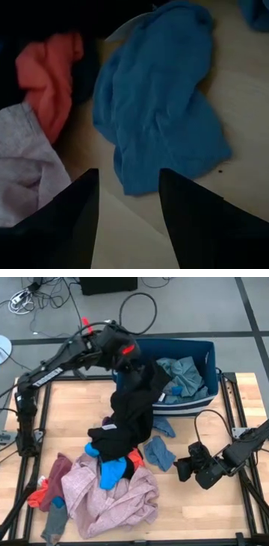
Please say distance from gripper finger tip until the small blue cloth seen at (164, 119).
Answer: 7.6 cm
